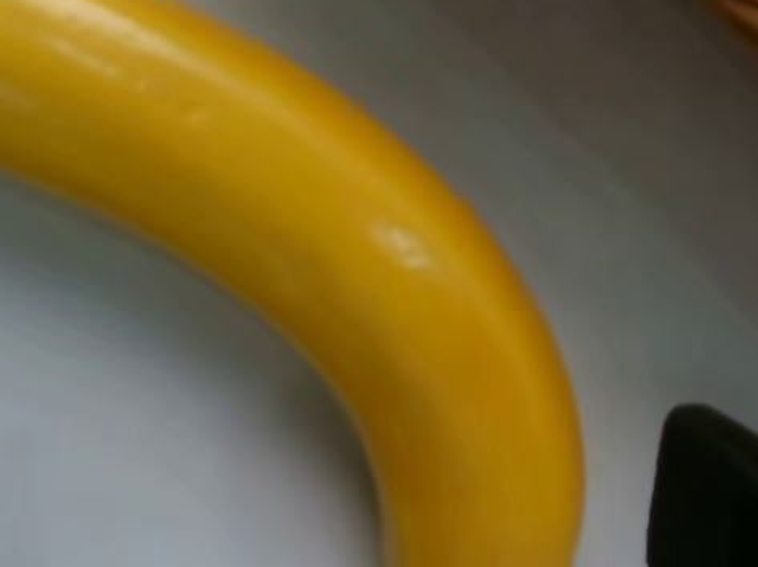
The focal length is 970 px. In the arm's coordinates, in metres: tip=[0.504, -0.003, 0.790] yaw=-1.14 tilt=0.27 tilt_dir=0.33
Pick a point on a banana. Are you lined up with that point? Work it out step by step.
Banana: pixel (225, 165)
Going straight down, the gripper lands at: (255, 316)
Gap right in the picture ≈ -0.006 m
Gap up in the picture ≈ 0.027 m
Picture right, in the arm's axes = (cos(yaw), sin(yaw)) = (cos(-1.14), sin(-1.14)) = (0.418, -0.909)
Picture up, in the arm's axes = (-sin(yaw), cos(yaw)) = (0.909, 0.418)
Move = gap right · picture right + gap up · picture up = -0.006 · (0.418, -0.909) + 0.027 · (0.909, 0.418) = (0.022, 0.017) m
Goal = tip + move = (0.504, -0.003) + (0.022, 0.017) = (0.526, 0.014) m
Distance to move = √(0.022² + 0.017²) = 0.028 m
Lined up (within 0.02 m)? 0.028 ≥ 0.02, so no
